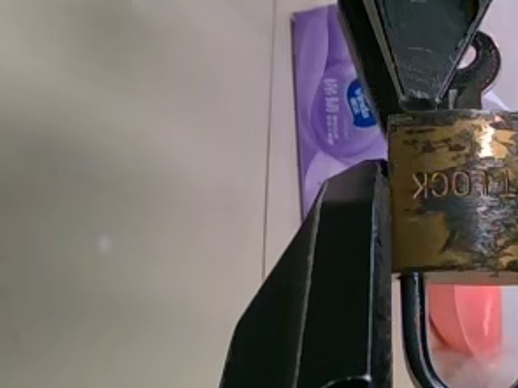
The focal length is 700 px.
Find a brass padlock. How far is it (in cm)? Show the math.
Pixel: (469, 192)
Edges: (471, 111), (473, 271)
Apparent size = √((473 - 471)² + (271 - 111)²) = 160 px
Actual size ≈ 2.2 cm
Distance = focal length · actual size / apparent size = 700 · 2.2 / 160 = 9.6 cm
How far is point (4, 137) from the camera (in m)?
0.199
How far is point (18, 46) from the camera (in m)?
0.209
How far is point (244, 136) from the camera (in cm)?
33.5
